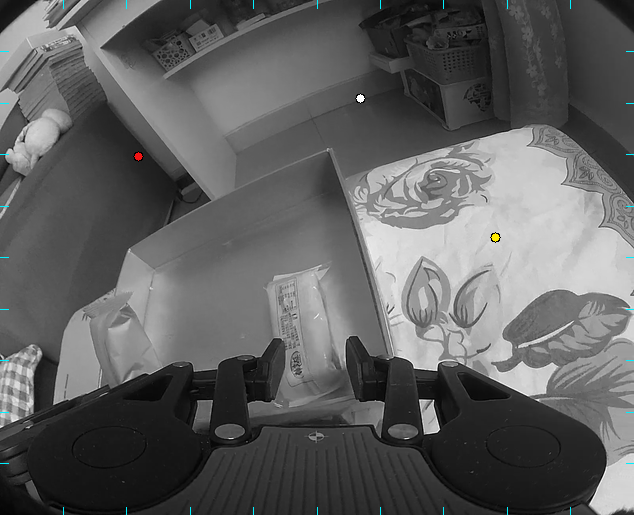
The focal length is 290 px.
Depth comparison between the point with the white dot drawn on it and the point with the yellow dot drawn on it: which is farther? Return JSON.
{"estimate": "point with the white dot drawn on it"}
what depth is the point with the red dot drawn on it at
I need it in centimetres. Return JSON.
{"estimate_cm": 82.3}
